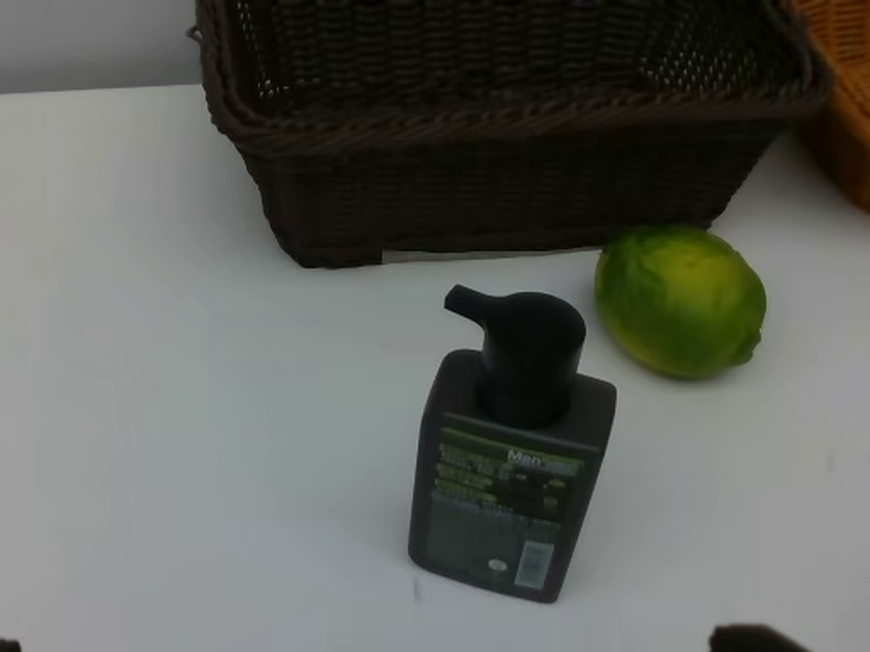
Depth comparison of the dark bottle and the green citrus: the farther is the green citrus.
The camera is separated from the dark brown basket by 46cm.
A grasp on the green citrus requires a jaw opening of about 7cm.
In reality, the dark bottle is 6cm wide.
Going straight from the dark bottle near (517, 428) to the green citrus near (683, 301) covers 16cm.
